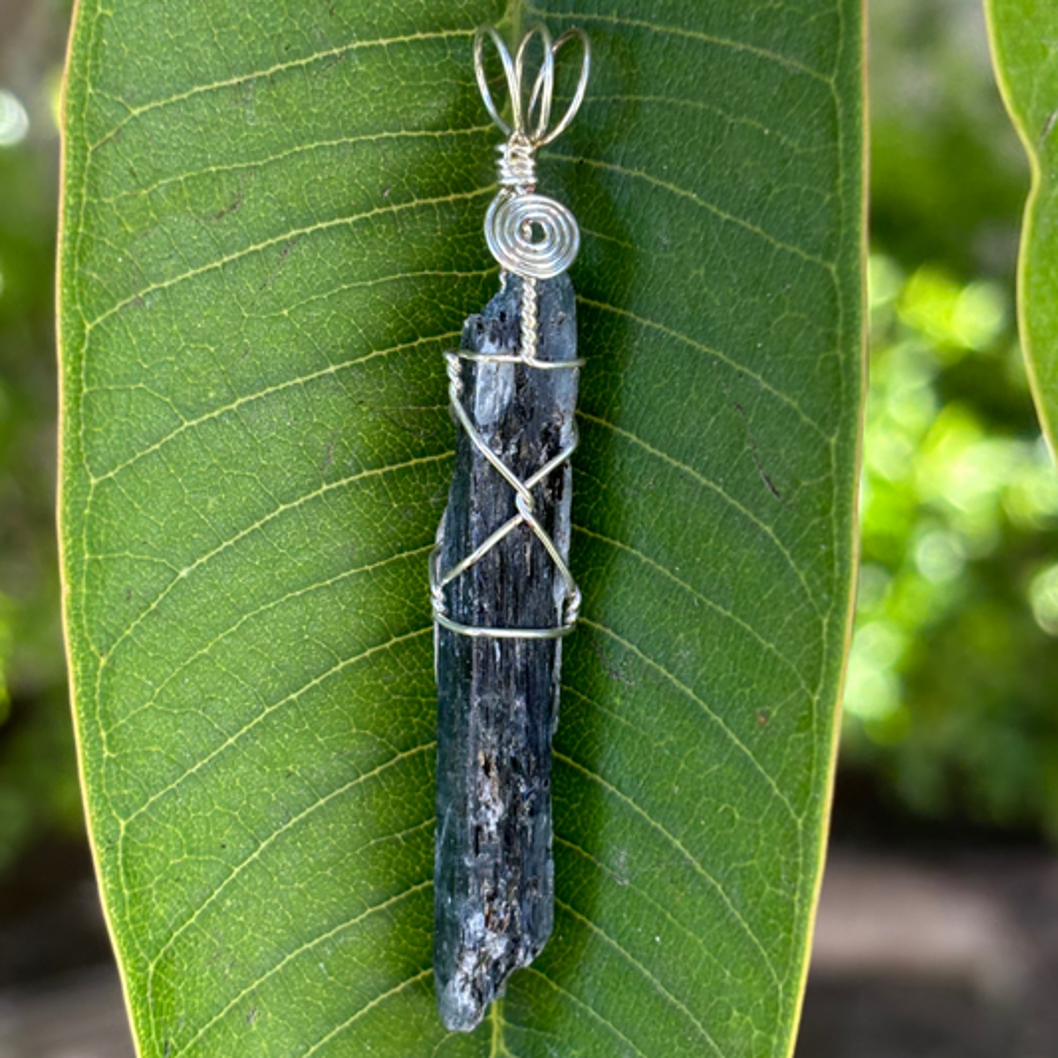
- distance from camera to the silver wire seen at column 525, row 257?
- approximately 13.0 centimeters
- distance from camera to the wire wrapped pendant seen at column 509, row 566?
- approximately 13.7 centimeters
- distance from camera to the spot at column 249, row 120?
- approximately 12.7 centimeters
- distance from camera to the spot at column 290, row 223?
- approximately 13.0 centimeters
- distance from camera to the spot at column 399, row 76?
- approximately 12.9 centimeters
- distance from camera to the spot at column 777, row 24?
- approximately 12.0 centimeters
